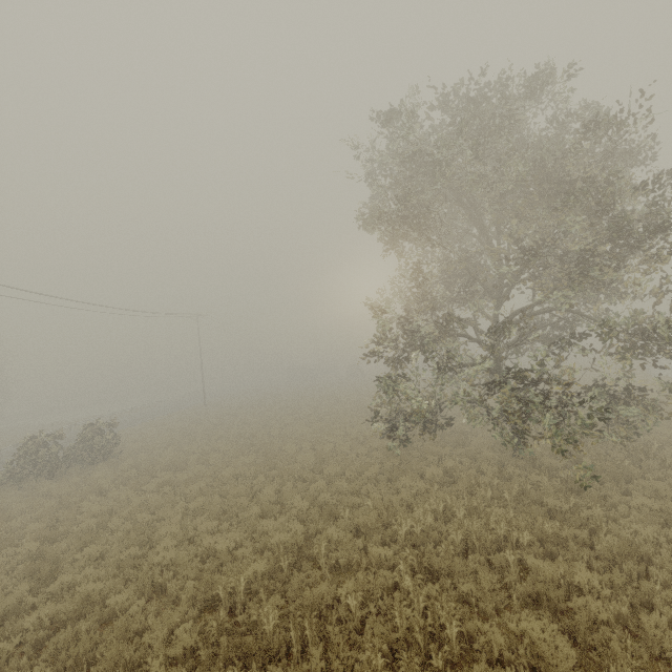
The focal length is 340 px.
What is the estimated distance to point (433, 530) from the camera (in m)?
9.23

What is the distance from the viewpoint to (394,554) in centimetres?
862

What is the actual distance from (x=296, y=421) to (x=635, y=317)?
21.2 meters

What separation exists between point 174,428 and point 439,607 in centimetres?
2838

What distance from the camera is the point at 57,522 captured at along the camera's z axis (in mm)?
13367

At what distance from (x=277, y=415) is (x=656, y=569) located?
83.9 ft

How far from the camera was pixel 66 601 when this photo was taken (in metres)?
7.93

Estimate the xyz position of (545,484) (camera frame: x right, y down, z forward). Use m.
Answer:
(6.45, 4.58, 10.35)

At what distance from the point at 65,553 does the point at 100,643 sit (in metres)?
4.88

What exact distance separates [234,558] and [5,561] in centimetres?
747

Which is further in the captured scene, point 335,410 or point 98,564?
point 335,410

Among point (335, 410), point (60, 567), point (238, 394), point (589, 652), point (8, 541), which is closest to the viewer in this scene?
point (589, 652)

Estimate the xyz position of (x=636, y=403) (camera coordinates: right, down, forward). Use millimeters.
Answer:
(9702, 2184, 10836)

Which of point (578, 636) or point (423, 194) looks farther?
point (423, 194)

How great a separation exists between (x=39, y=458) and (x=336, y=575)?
1918 centimetres

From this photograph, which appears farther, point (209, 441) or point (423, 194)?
point (209, 441)

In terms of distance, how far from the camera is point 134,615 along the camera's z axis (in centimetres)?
695

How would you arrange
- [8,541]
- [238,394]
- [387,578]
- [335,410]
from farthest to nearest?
[238,394]
[335,410]
[8,541]
[387,578]

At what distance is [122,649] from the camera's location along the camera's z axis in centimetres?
614

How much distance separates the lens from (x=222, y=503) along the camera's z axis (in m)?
12.6

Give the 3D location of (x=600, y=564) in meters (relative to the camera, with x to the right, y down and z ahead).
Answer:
(5.68, 4.91, 7.23)

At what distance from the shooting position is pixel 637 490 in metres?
9.84
